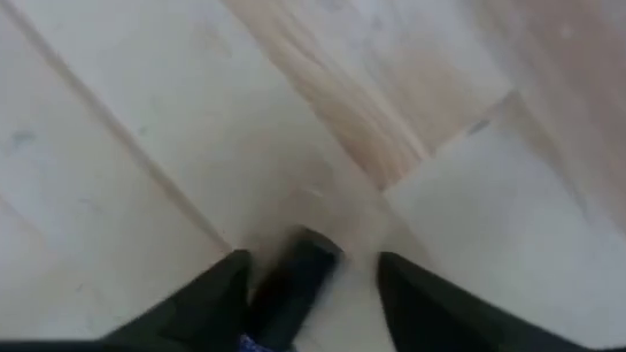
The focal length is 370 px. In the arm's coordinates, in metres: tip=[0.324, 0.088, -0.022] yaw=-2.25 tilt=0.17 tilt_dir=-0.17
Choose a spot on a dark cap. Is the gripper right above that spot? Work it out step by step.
Dark cap: pixel (295, 282)
Going straight down, the gripper lands at: (313, 265)
Error right in the picture ≈ -0.005 m
Error up in the picture ≈ 0.001 m
Picture right, in the arm's axes = (cos(yaw), sin(yaw)) = (cos(-2.25), sin(-2.25)) = (-0.628, -0.778)
Picture up, in the arm's axes = (-sin(yaw), cos(yaw)) = (0.778, -0.628)
Move = error right × picture right + error up × picture up = -0.005 × (-0.628, -0.778) + 0.001 × (0.778, -0.628) = (0.004, 0.003) m
Goal = tip + move = (0.324, 0.088) + (0.004, 0.003) = (0.328, 0.091) m
Distance to move = √(0.004² + 0.003²) = 0.005 m
Lined up (within 0.02 m)? 0.005 < 0.02, so yes
